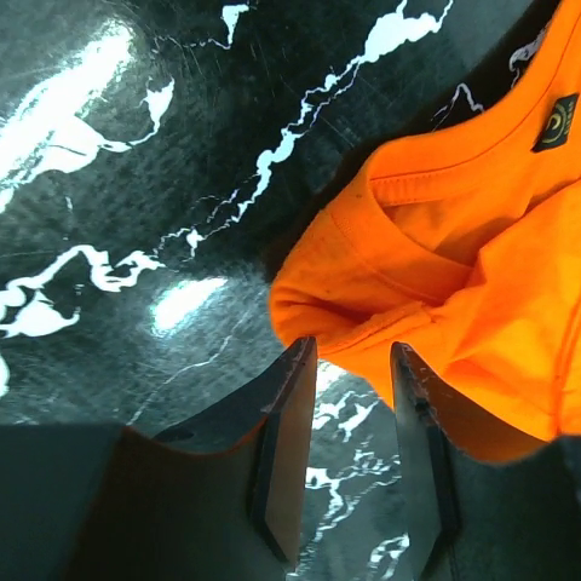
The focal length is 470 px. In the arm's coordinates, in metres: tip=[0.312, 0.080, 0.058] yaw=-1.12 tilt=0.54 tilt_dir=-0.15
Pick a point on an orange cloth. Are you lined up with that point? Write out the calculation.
Orange cloth: at (567, 279)
Going straight down, the gripper lands at: (331, 319)
Gap right in the image: about 0.111 m
Gap up in the image: about 0.000 m
Image right, in the arm's axes = (cos(yaw), sin(yaw)) = (cos(-1.12), sin(-1.12)) = (0.436, -0.900)
Image up, in the arm's axes = (-sin(yaw), cos(yaw)) = (0.900, 0.436)
Move = gap right * image right + gap up * image up = 0.111 * (0.436, -0.900) + 0.000 * (0.900, 0.436) = (0.048, -0.100) m
New position = tip + move = (0.312, 0.080) + (0.048, -0.100) = (0.360, -0.020) m
Distance to move = sqrt(0.048^2 + (-0.100)^2) = 0.111 m
Lined up (within 0.02 m)? 0.111 >= 0.02, so no
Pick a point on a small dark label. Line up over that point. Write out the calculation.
Small dark label: at (556, 132)
Going straight down, the gripper lands at: (331, 319)
Gap right in the image: about 0.083 m
Gap up in the image: about 0.064 m
Image right, in the arm's axes = (cos(yaw), sin(yaw)) = (cos(-1.12), sin(-1.12)) = (0.436, -0.900)
Image up, in the arm's axes = (-sin(yaw), cos(yaw)) = (0.900, 0.436)
Move = gap right * image right + gap up * image up = 0.083 * (0.436, -0.900) + 0.064 * (0.900, 0.436) = (0.094, -0.047) m
New position = tip + move = (0.312, 0.080) + (0.094, -0.047) = (0.406, 0.033) m
Distance to move = sqrt(0.094^2 + (-0.047)^2) = 0.105 m
Lined up to begin with (within 0.02 m)? 0.105 >= 0.02, so no
